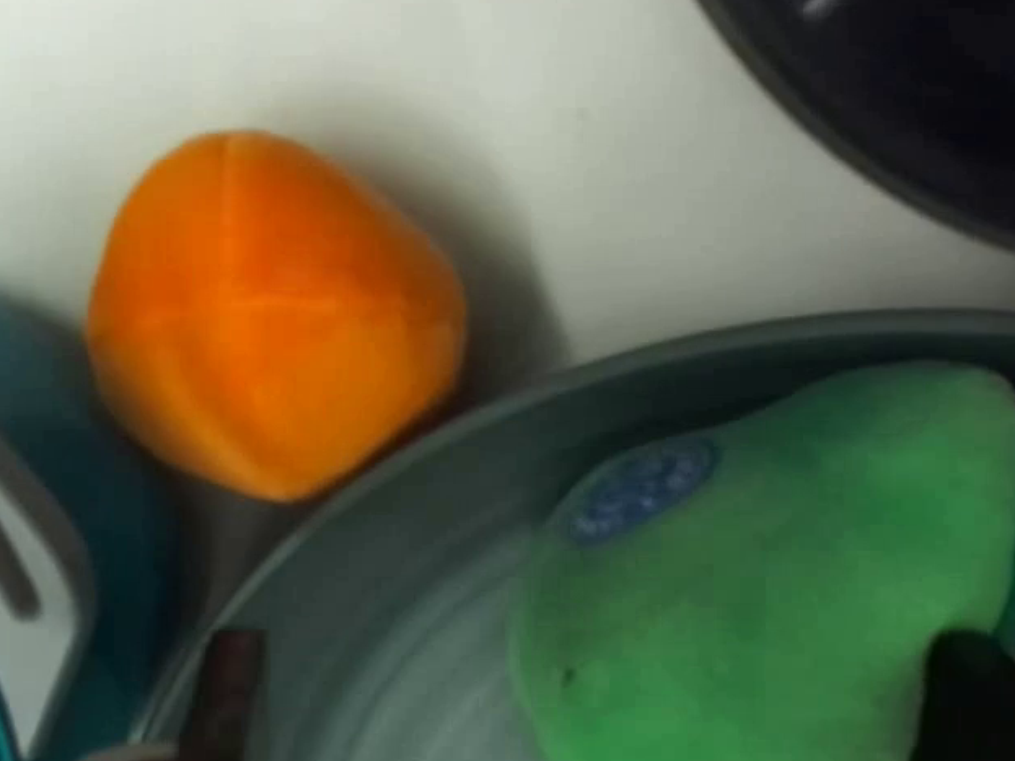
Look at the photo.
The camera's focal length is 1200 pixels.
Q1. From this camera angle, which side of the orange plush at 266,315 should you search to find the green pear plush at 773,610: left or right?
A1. right

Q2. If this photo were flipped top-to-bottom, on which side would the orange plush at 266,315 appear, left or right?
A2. left

